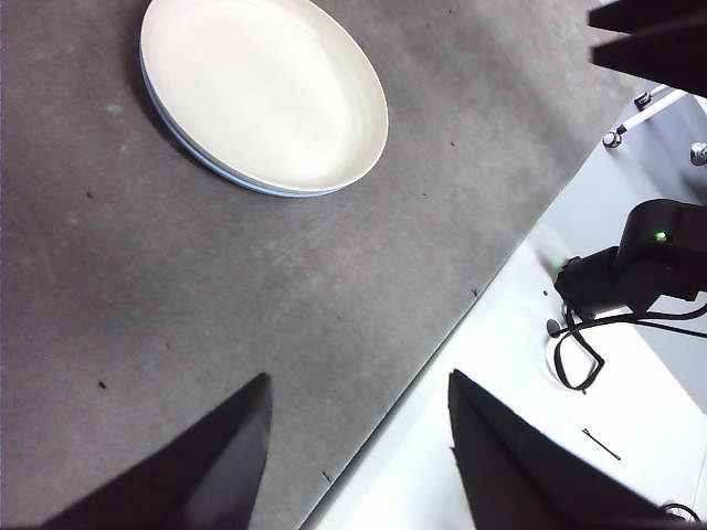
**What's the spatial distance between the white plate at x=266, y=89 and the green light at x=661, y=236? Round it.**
37 centimeters.

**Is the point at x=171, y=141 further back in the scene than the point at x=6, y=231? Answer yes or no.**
Yes.

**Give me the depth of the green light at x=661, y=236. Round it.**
45 centimeters.

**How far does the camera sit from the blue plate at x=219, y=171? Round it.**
37 centimeters.

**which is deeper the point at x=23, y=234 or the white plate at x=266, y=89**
The white plate at x=266, y=89.

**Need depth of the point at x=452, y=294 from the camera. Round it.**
46 centimeters.

